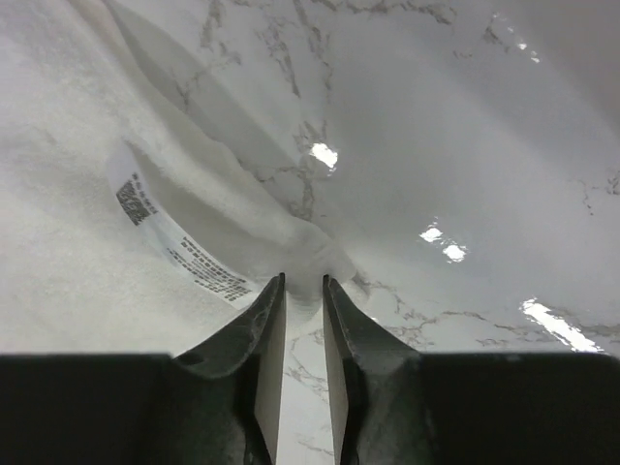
Which one is closer to the fingertips here, the white towel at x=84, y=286 or the care label?
Answer: the care label
